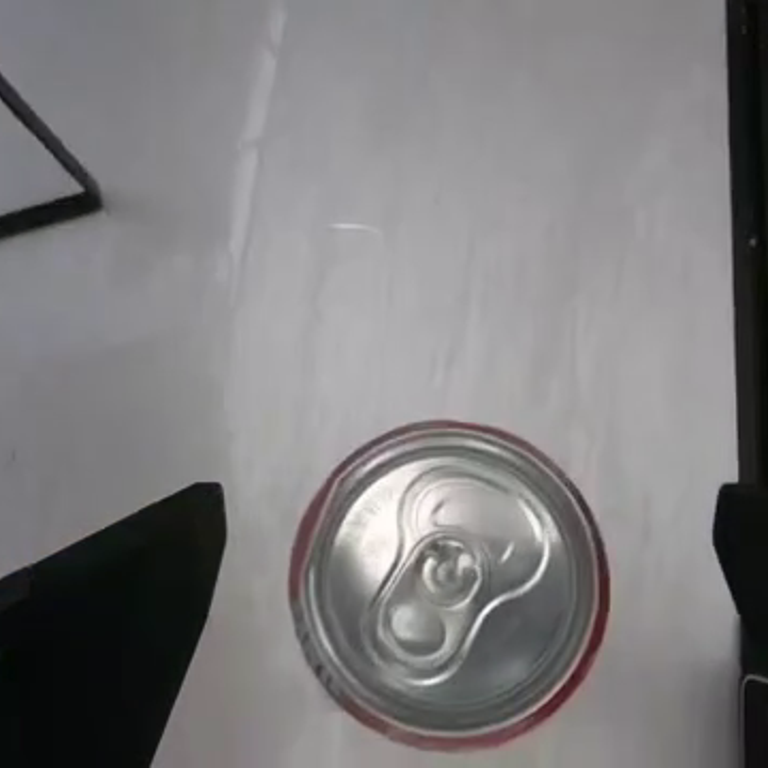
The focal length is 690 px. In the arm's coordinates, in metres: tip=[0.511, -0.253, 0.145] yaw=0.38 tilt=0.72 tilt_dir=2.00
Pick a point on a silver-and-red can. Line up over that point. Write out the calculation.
Silver-and-red can: at (449, 566)
Where the gripper would land: (449, 590)
Offset right in the image ≈ 0.000 m
Offset up in the image ≈ 0.008 m
Image right, in the arm's axes = (cos(yaw), sin(yaw)) = (cos(0.38), sin(0.38)) = (0.929, 0.371)
Image up, in the arm's axes = (-sin(yaw), cos(yaw)) = (-0.371, 0.929)
Move = offset right × image right + offset up × image up = 0.000 × (0.929, 0.371) + 0.008 × (-0.371, 0.929) = (-0.003, 0.007) m
New position = tip + move = (0.511, -0.253) + (-0.003, 0.007) = (0.508, -0.246) m
Distance to move = √((-0.003)² + 0.007²) = 0.008 m
Lined up before the move (within 0.02 m)? 0.008 < 0.02, so yes
